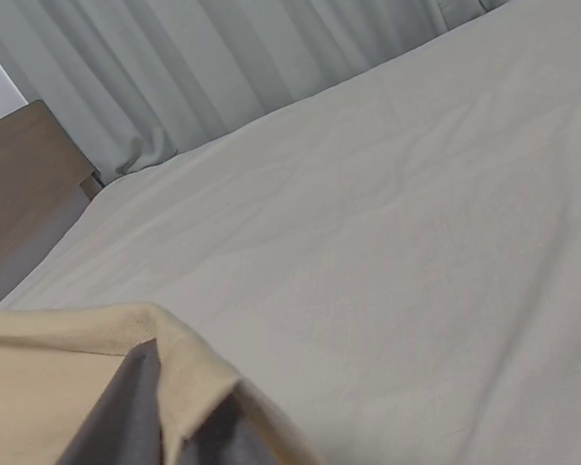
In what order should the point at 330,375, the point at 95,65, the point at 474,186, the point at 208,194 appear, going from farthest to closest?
the point at 95,65, the point at 208,194, the point at 474,186, the point at 330,375

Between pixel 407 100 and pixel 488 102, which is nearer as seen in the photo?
pixel 488 102

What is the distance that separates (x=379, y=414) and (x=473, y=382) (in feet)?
0.254

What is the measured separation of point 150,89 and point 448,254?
111.7cm

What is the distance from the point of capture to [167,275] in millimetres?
634

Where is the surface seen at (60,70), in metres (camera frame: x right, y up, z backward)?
(-0.826, 0.588, -1.085)

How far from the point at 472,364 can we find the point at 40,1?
148.9cm

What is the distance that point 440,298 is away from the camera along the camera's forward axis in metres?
0.376

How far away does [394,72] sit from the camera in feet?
3.013

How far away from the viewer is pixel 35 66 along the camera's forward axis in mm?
1053

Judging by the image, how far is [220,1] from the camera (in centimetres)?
96.3

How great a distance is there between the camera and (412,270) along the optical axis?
1.377 ft

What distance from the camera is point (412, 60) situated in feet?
3.036

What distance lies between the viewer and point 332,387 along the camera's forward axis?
344 mm

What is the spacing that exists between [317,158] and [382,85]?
30.8cm

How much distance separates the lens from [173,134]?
1.266m

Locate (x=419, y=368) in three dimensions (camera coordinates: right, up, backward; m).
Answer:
(0.113, -0.116, -0.324)

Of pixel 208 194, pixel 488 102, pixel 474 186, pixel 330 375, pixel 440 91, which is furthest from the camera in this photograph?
pixel 208 194

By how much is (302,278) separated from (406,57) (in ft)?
2.540

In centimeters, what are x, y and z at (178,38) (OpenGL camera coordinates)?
(-32.8, 60.6, -101.9)

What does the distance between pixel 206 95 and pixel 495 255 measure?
103.7cm

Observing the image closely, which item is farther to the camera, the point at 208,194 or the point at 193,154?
the point at 193,154

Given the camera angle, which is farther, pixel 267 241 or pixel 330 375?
pixel 267 241
